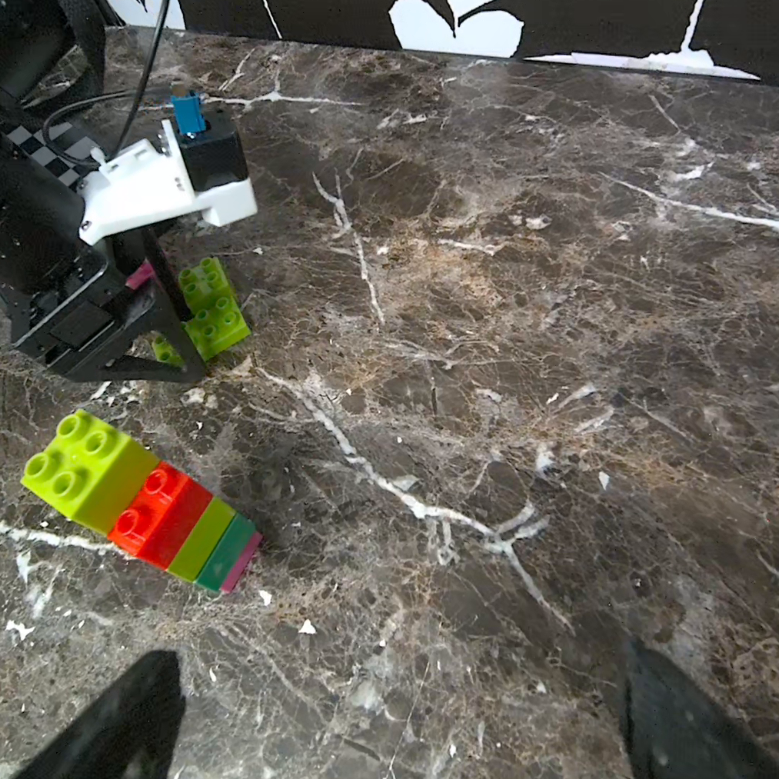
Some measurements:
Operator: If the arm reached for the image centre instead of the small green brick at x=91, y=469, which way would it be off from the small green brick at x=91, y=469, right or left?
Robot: right
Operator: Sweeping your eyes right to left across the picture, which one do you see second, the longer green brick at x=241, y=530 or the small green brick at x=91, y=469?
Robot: the small green brick
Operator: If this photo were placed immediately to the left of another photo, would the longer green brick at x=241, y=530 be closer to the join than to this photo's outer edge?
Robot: no
